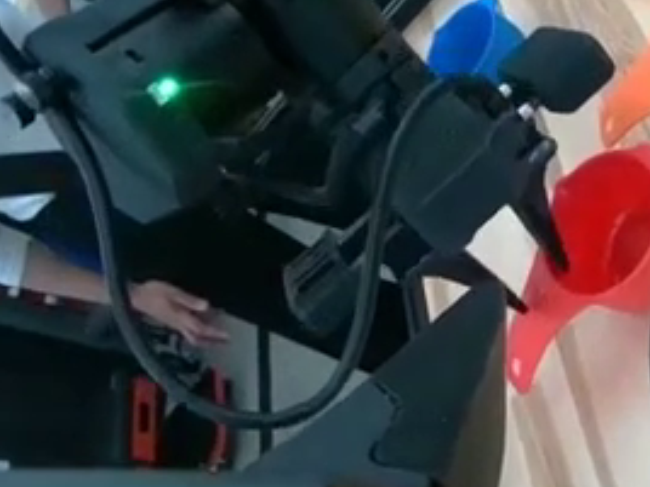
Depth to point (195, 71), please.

300 mm

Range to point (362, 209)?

356 mm

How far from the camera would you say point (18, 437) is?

2643 mm

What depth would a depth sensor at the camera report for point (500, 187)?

309 mm

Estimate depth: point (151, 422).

2644 mm

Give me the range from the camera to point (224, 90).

305 mm

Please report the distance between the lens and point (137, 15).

305 mm

